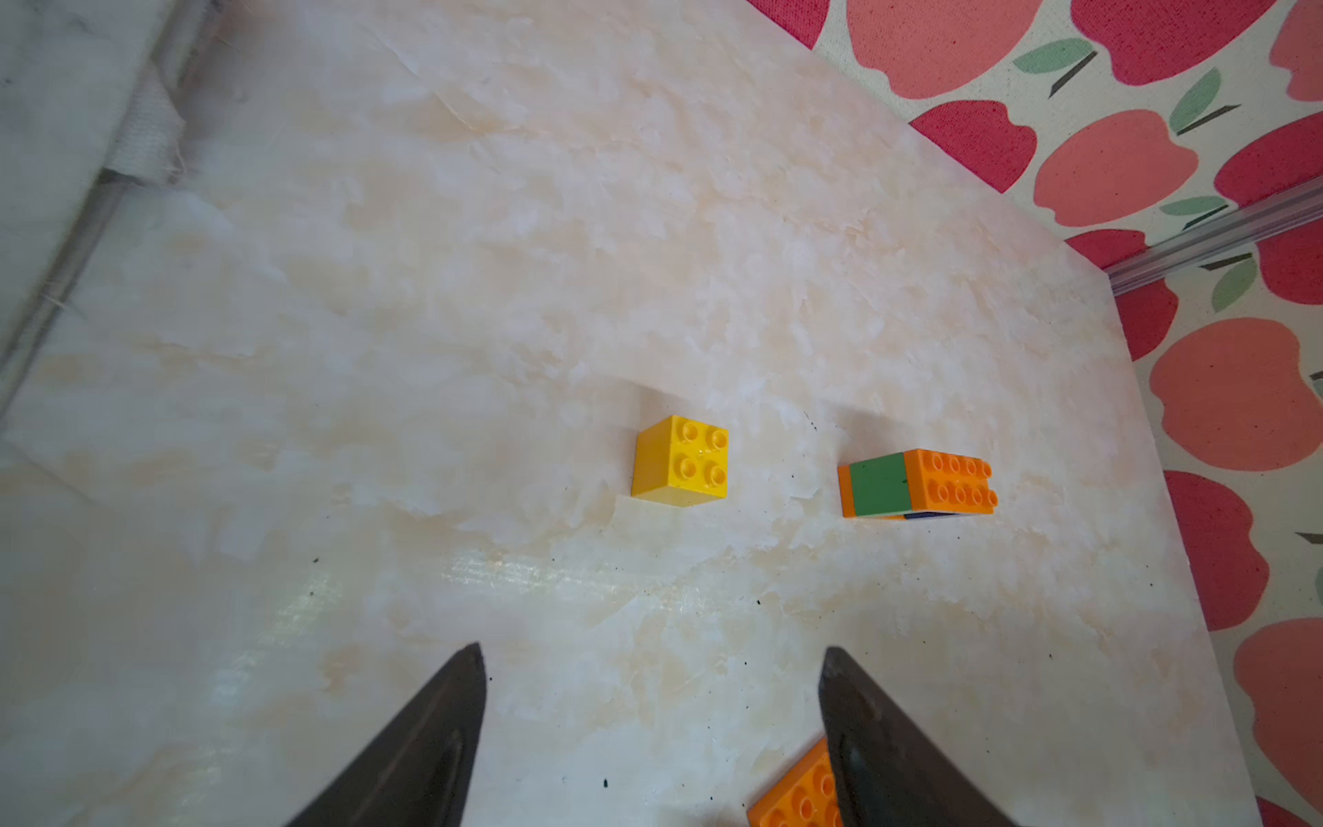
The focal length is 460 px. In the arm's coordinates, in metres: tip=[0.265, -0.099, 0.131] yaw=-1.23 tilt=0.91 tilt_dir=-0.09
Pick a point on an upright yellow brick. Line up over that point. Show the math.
Upright yellow brick: pixel (679, 461)
Spot straight below the gripper: (517, 619)
Offset right in the image ~ 0.056 m
Offset up in the image ~ 0.061 m
Image right, in the arm's axes = (cos(yaw), sin(yaw)) = (cos(-1.23), sin(-1.23)) = (0.334, -0.942)
Image up, in the arm's axes = (-sin(yaw), cos(yaw)) = (0.942, 0.334)
Move = offset right * image right + offset up * image up = 0.056 * (0.334, -0.942) + 0.061 * (0.942, 0.334) = (0.076, -0.032) m
New position = tip + move = (0.265, -0.099) + (0.076, -0.032) = (0.341, -0.131) m
Distance to move = sqrt(0.076**2 + (-0.032)**2) = 0.082 m
Lined up before the move (within 0.02 m)? 0.082 >= 0.02, so no
